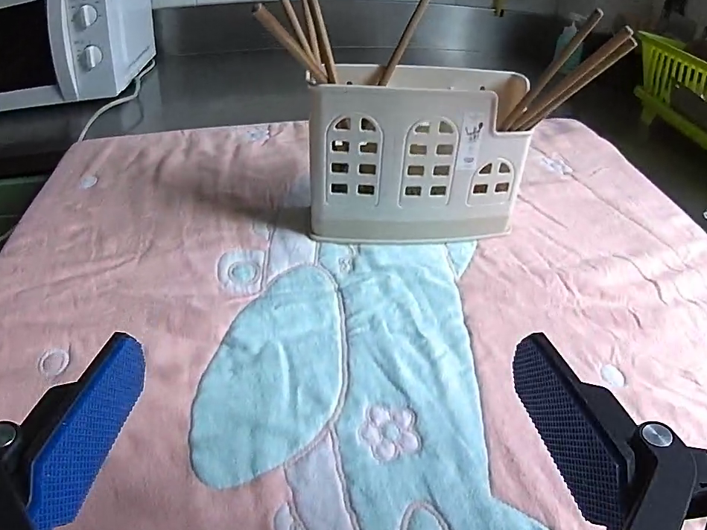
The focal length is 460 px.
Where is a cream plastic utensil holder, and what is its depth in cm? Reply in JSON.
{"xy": [409, 161], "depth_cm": 36.7}
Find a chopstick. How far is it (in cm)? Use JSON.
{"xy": [413, 23], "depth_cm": 37.1}
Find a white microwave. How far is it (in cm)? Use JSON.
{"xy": [70, 36], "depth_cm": 66.7}
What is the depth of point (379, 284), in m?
0.36
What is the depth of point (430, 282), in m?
0.36
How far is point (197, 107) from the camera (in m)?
0.73
